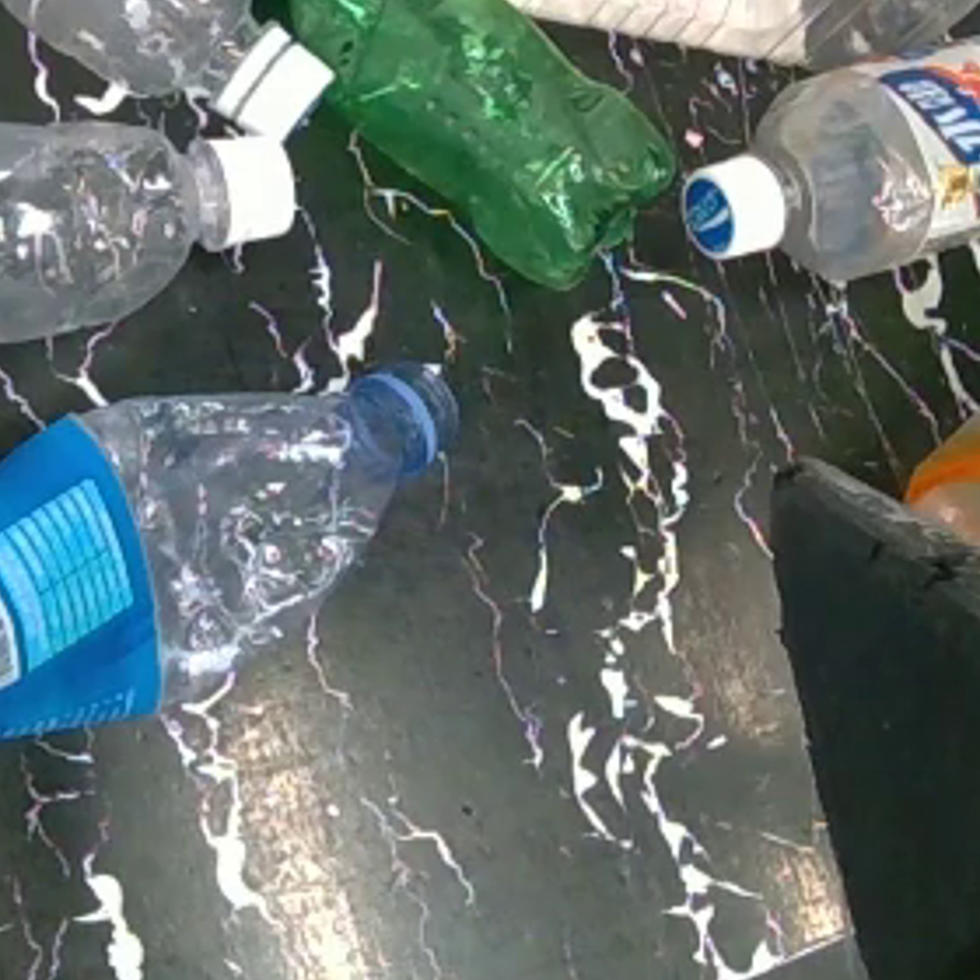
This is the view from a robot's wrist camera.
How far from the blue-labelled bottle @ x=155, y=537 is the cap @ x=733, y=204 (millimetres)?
205 millimeters

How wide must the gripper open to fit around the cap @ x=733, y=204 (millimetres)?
33 millimeters

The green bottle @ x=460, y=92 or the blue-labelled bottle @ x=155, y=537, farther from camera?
the green bottle

